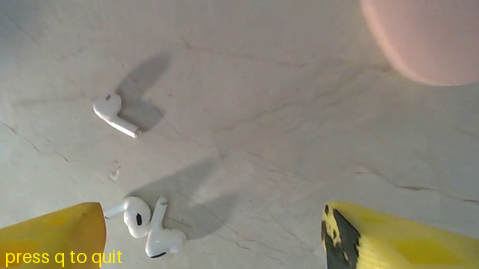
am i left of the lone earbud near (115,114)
Nope.
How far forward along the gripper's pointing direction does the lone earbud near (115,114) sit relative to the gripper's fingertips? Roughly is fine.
Around 10 cm forward.
